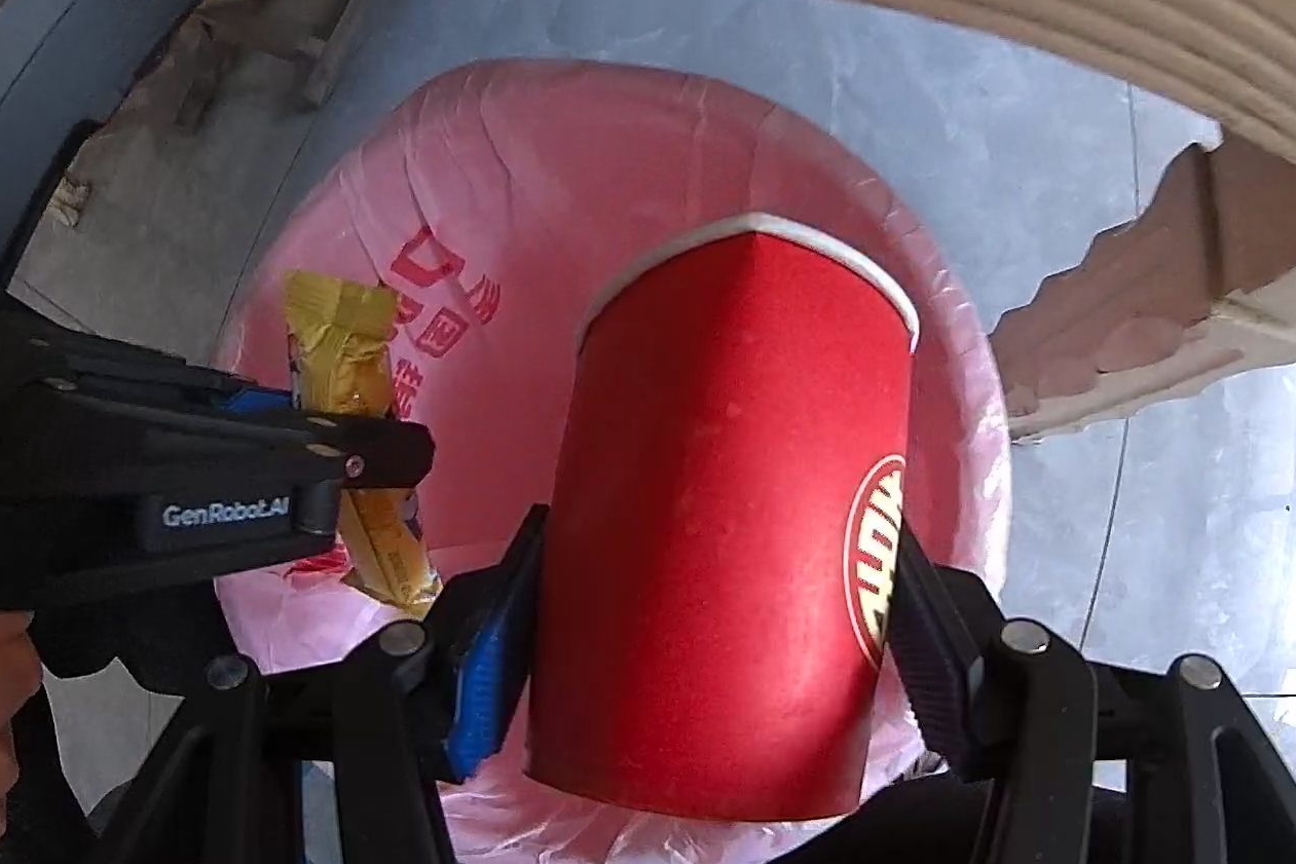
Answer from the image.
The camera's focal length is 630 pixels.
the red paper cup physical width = 53 mm
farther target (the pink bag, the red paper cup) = The pink bag
